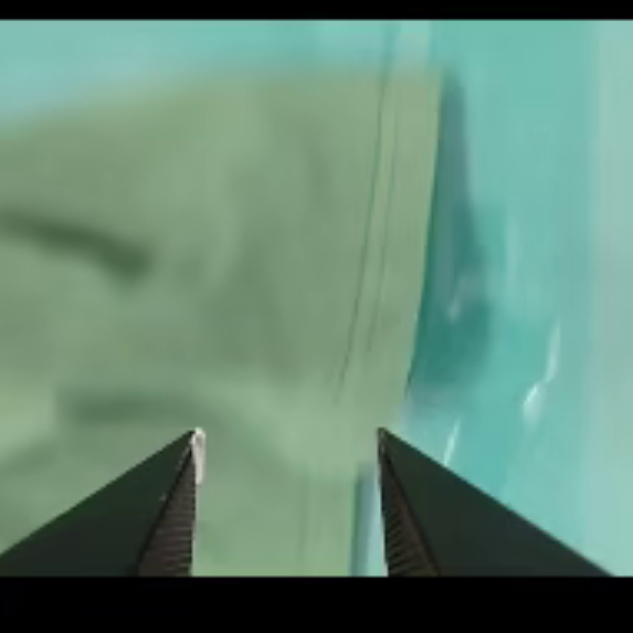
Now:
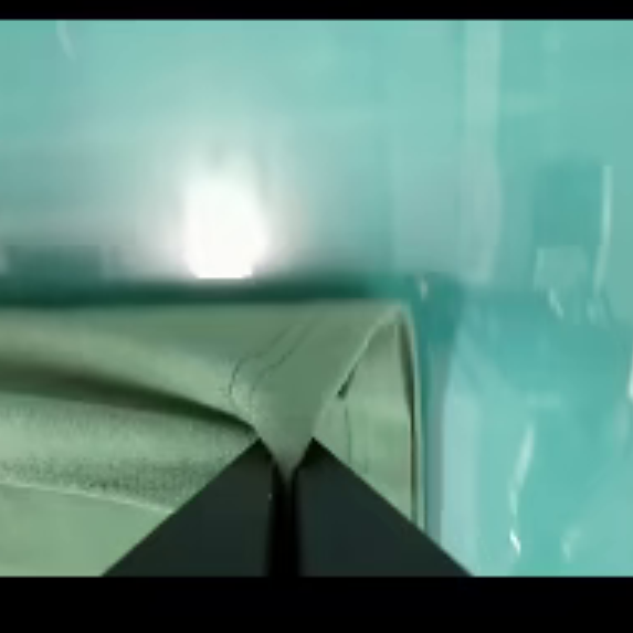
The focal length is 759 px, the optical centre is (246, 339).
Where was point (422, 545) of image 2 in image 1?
on the gripper
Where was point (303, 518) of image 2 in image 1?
on the gripper
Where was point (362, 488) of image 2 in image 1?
on the gripper
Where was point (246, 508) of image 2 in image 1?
on the gripper
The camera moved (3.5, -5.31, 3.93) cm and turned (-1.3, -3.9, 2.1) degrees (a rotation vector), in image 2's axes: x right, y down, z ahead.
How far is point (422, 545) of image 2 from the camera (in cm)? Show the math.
Same point in image 1: it moves with the camera, so can't triangulate
Estimated depth ~ 11.1 cm
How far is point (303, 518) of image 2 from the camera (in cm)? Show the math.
Same point in image 1: it moves with the camera, so can't triangulate
Estimated depth ~ 12.3 cm
